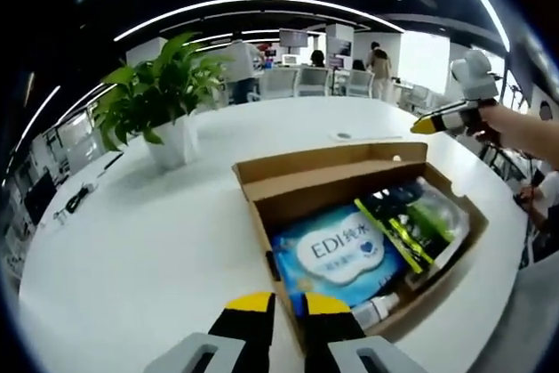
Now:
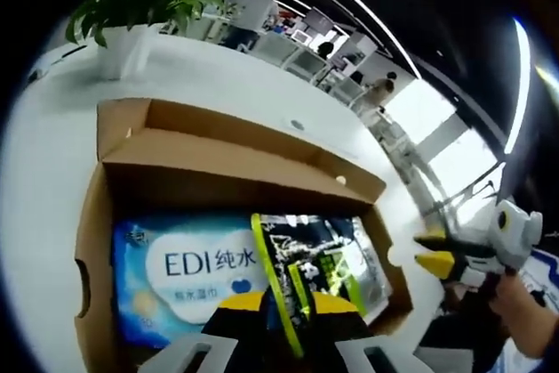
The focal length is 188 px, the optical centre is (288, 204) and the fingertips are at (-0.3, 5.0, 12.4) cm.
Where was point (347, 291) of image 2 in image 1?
[434, 223]
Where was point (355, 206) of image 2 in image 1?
[414, 169]
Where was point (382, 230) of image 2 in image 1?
[440, 176]
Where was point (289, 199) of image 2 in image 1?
[370, 182]
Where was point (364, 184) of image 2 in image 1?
[412, 152]
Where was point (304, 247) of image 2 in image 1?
[394, 207]
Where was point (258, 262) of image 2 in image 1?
[370, 228]
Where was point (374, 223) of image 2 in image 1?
[432, 175]
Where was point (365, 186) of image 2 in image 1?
[414, 153]
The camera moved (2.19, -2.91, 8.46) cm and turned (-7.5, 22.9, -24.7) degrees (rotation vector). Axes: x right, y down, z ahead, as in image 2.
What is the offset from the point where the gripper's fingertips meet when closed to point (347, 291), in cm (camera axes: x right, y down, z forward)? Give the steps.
In image 1: (434, 223)
Lens distortion: too large to triangulate
Depth by eye ≈ 16.2 cm
Right of the camera ≈ 5.7 cm
Down from the camera ≈ 8.4 cm
From the fingertips = (right, down, depth) − fingertips = (5.7, 8.4, 16.2) − (-0.3, 5.0, 12.4) = (6.0, 3.4, 3.8) cm
Between the fingers? no
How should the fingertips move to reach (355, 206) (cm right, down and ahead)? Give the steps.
In image 1: (414, 169)
Lens distortion: too large to triangulate
Depth by eye ≈ 23.0 cm
Right of the camera ≈ 8.6 cm
Down from the camera ≈ 0.3 cm
From the fingertips = (right, down, depth) − fingertips = (8.6, 0.3, 23.0) − (-0.3, 5.0, 12.4) = (8.9, -4.7, 10.6) cm
Between the fingers? no
